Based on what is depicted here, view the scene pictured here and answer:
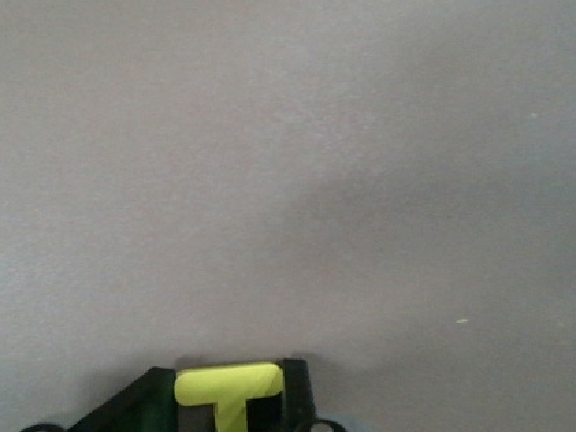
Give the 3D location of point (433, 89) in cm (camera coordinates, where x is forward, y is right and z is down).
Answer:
(17.2, 4.6, -4.1)

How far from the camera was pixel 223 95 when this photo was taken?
165mm

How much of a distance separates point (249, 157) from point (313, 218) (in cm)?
2.7

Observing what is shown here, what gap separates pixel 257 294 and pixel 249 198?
0.029 meters

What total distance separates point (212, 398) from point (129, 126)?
0.084m

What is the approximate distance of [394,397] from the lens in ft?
0.533

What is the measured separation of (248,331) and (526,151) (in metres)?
0.105

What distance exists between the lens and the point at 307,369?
0.154 m

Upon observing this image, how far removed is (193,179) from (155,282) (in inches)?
1.30

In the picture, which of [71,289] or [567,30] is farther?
[567,30]

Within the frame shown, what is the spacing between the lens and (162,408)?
143mm

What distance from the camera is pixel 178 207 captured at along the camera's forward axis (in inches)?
6.31

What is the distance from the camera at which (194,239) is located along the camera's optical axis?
0.160 m

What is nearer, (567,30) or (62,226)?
(62,226)

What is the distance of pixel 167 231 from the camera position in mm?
159

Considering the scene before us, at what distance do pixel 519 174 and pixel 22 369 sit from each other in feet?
0.537

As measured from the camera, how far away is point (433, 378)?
0.164 meters

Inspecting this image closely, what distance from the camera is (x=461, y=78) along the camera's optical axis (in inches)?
6.80

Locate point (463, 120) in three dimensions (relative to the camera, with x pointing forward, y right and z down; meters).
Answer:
(0.172, 0.056, -0.030)

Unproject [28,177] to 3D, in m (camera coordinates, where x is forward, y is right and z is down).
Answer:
(0.156, -0.079, -0.012)
